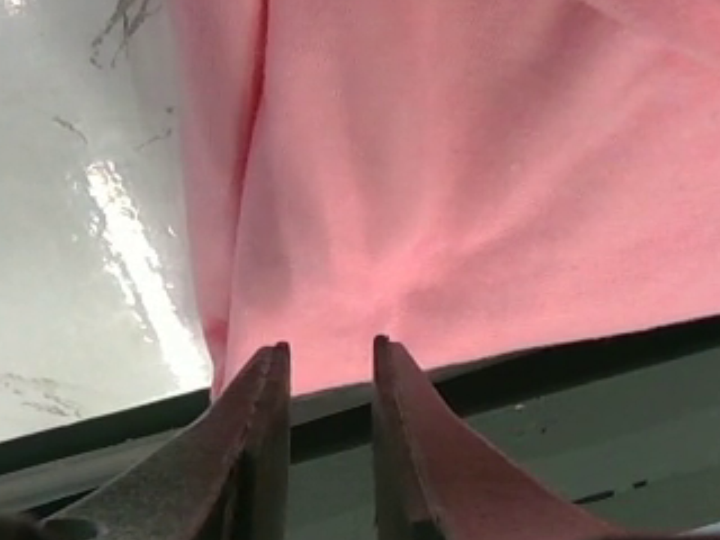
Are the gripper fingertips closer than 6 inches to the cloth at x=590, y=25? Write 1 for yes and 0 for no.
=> 1
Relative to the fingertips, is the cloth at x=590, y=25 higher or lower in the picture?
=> higher
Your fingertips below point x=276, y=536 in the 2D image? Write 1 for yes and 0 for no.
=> 0
